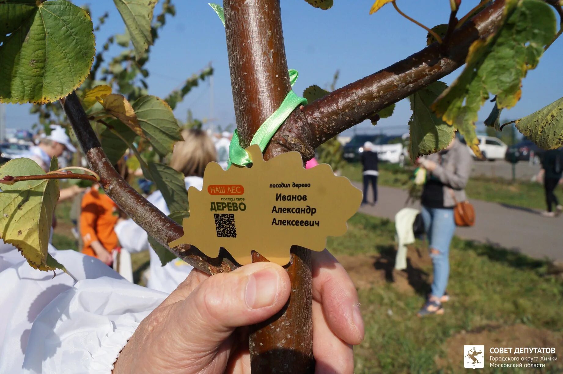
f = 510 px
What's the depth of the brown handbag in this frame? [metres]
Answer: 3.8 metres
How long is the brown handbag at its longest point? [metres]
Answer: 0.3 metres
